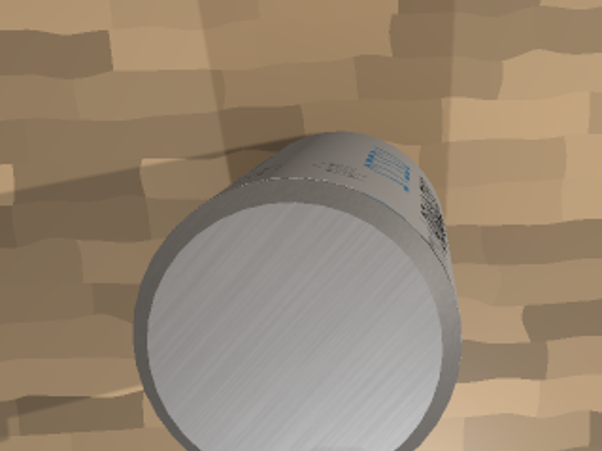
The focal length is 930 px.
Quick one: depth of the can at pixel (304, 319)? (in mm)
Roughly 182 mm.

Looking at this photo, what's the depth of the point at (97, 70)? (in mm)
Roughly 303 mm.

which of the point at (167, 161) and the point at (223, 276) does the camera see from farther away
The point at (167, 161).

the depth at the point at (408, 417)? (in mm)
Roughly 183 mm.

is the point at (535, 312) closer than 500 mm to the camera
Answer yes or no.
Yes.

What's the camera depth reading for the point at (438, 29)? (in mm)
Roughly 288 mm.

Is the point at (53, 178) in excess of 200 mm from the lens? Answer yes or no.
Yes.

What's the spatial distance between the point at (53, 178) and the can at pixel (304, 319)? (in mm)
Roughly 155 mm.

